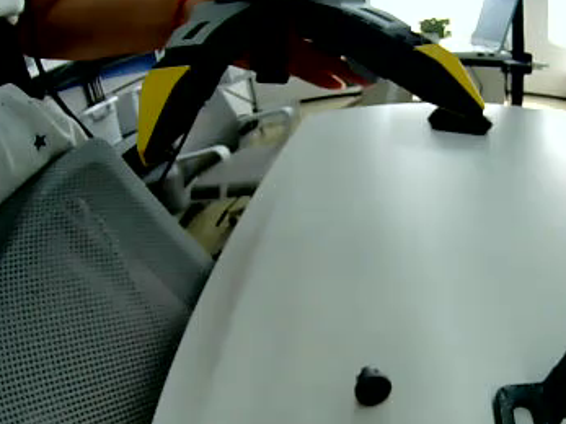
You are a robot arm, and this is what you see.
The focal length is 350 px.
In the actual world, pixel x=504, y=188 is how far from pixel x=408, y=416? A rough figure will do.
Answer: 26 cm
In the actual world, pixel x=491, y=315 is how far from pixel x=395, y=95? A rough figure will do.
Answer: 192 cm
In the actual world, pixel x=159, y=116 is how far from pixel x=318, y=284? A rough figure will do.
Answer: 16 cm
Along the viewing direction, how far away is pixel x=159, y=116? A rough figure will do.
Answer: 13 cm
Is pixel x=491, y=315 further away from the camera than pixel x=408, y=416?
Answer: Yes
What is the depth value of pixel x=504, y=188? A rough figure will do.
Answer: 30 cm
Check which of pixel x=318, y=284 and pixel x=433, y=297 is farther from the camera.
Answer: Pixel x=318, y=284
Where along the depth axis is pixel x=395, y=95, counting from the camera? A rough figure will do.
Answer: 187 cm
